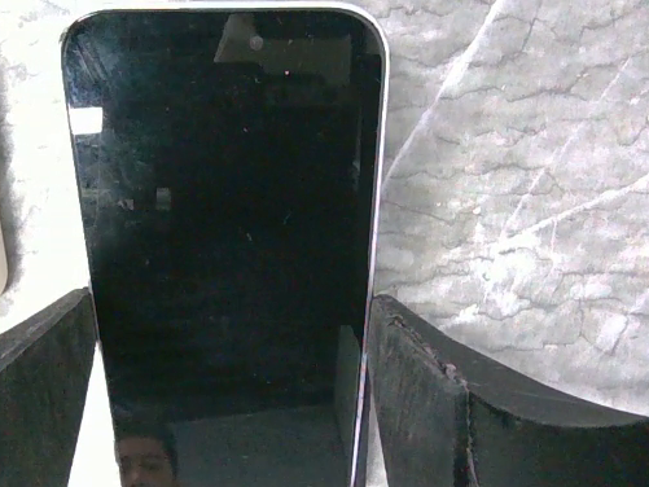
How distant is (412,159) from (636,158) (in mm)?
56

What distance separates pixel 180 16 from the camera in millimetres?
124

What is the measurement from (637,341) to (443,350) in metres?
0.087

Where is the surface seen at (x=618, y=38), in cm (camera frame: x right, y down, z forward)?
(7.2, -5.1, 14.7)

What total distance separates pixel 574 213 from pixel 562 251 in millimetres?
11

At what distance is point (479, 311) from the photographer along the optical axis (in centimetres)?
16.6

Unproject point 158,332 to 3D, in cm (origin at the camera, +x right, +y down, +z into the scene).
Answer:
(-4.5, 2.4, 14.8)

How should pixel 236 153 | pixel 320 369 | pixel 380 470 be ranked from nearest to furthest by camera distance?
pixel 236 153
pixel 320 369
pixel 380 470

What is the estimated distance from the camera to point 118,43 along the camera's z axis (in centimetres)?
12.5

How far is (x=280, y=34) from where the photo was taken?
0.417ft

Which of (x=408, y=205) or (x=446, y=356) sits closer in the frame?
(x=446, y=356)

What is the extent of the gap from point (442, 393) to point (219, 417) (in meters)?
0.086

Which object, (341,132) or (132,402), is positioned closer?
(341,132)

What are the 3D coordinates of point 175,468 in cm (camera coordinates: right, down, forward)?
(-4.5, 6.7, 16.5)

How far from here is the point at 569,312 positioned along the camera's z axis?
0.164 metres

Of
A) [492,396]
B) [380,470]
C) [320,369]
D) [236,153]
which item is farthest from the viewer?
[380,470]

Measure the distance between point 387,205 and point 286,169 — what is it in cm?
3.7

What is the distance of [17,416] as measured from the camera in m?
0.092

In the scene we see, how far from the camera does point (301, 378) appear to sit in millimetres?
155

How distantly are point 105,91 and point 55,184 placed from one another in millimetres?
54

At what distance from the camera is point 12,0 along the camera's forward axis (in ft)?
0.512

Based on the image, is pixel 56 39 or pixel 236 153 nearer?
pixel 236 153

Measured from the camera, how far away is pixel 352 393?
0.519 feet
